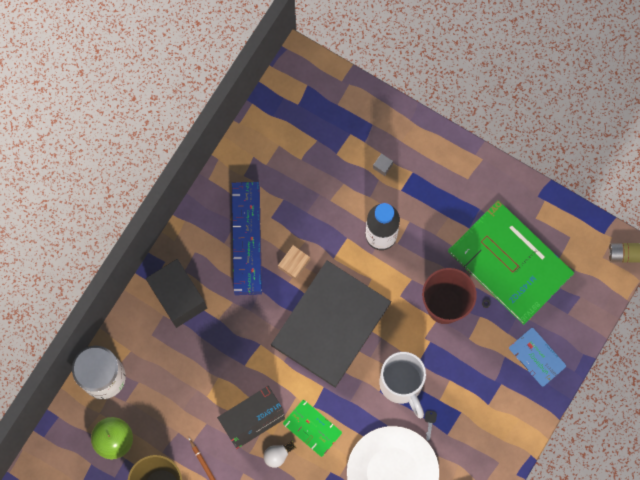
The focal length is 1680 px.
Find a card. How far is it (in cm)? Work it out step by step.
Pixel: (312, 428)
Edge pixels: (292, 411), (331, 444)
Span in pixels = sqrt((331 - 292)**2 + (444 - 411)**2) = 51 px
Physical span ~ 8.4 cm
Depth = focal length * physical span / span in pixels = 1680 * 8.4 / 51 = 276.7 cm
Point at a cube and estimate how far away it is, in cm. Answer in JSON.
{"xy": [383, 164], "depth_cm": 284.4}
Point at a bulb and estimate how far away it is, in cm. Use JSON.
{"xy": [277, 454], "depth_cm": 273.3}
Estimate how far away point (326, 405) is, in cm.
278.4
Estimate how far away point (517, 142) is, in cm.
366.1
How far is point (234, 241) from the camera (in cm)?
281.0
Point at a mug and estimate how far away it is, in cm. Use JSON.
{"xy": [403, 380], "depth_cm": 278.8}
